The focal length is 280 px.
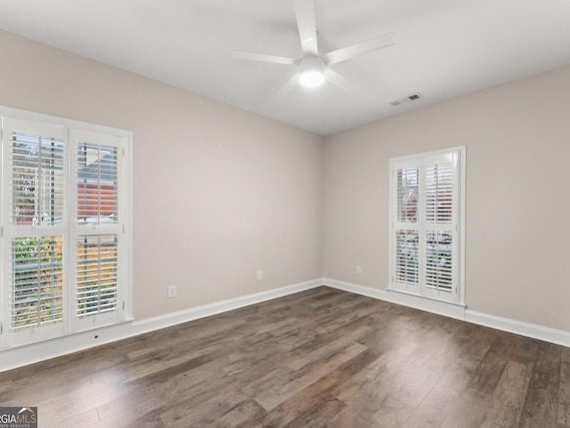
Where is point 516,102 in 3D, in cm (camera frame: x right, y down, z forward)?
(250, -120, 287)

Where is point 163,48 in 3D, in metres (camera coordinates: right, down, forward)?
(-1.07, -1.48, 2.51)

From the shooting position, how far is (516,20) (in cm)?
201

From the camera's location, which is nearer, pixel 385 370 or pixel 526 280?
pixel 385 370

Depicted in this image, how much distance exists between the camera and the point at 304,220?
4729 mm

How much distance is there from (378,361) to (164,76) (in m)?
3.50

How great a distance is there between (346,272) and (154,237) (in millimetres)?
3016

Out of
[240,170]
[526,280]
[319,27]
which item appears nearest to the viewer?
[319,27]

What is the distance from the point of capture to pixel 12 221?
2299 millimetres

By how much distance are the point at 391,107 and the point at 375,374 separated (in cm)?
319

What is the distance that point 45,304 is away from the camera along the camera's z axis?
2426 millimetres

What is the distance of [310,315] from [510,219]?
2519mm

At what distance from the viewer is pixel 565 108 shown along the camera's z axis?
2.58m

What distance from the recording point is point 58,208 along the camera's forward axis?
8.18 feet

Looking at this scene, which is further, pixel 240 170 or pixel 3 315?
pixel 240 170

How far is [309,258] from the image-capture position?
4.80 m

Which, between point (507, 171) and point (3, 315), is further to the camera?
point (507, 171)

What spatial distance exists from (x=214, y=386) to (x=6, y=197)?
2208mm

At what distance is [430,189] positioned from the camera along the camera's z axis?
11.7ft

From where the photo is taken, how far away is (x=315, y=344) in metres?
2.67

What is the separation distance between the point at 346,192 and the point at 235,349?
3.02 m

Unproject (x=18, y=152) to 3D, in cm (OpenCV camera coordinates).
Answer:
(-217, -50, 233)

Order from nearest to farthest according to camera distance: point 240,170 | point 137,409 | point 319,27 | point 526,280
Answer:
point 137,409, point 319,27, point 526,280, point 240,170
